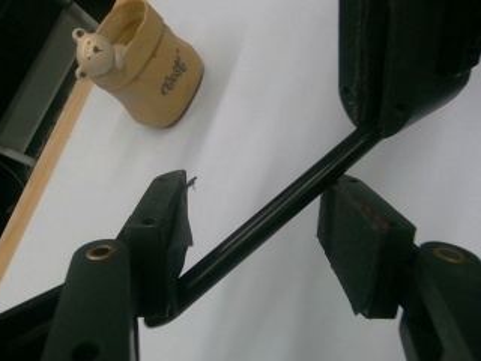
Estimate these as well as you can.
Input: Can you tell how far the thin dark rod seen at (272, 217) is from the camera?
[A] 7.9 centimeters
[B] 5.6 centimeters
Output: A
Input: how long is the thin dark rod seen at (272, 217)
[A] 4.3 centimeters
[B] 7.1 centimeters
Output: B
